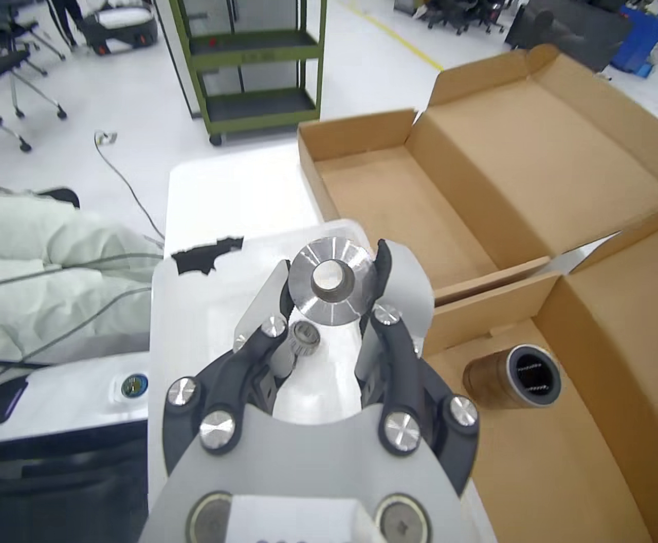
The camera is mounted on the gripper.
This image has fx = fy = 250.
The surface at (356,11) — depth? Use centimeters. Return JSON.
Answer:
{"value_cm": 286.7}
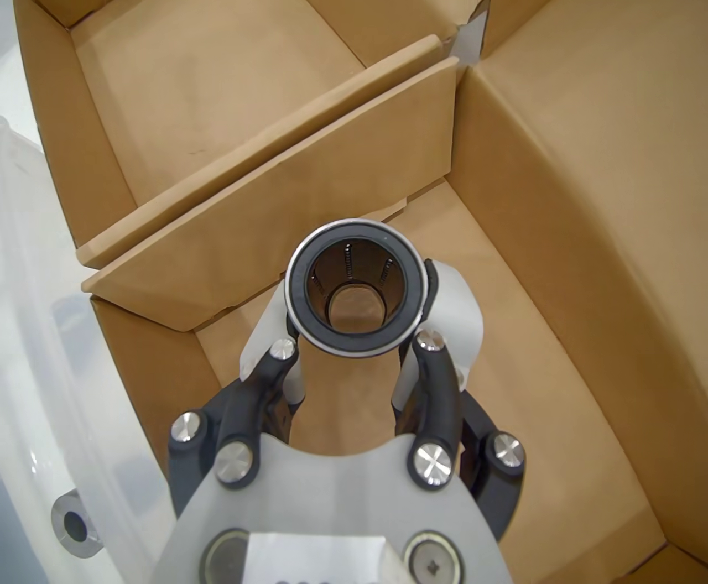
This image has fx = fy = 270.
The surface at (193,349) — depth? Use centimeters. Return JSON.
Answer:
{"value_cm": 17.0}
